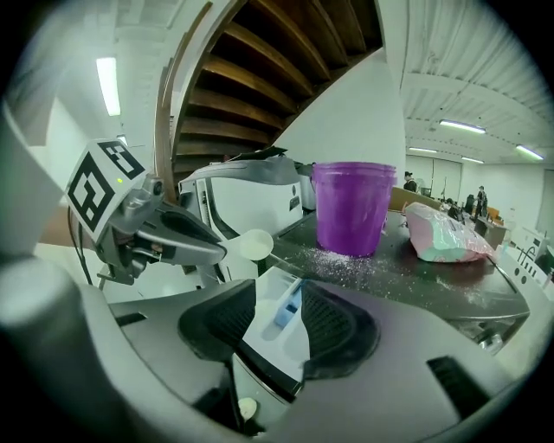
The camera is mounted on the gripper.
I need to know which is nearer the camera, the surface at (372, 276) or the blue insert at (289, 307).
A. the surface at (372, 276) B. the blue insert at (289, 307)
Answer: A
How much greater is the camera distance to the surface at (234, 265) than to the white scoop at (256, 245)?
A. 89 mm B. 189 mm C. 403 mm
Answer: C
The surface at (318, 323) is how far from the camera?
A. 75 mm B. 14 mm C. 24 mm D. 42 mm
Answer: A
what is distance of the surface at (207, 157) to the camera
A. 2416 mm B. 1443 mm
Answer: B
Work out which of the surface at (221, 266) and the surface at (179, 176) is closer to the camera.
A. the surface at (221, 266) B. the surface at (179, 176)
Answer: A
Find the depth of the surface at (299, 234).
A. 227 mm B. 328 mm
Answer: B
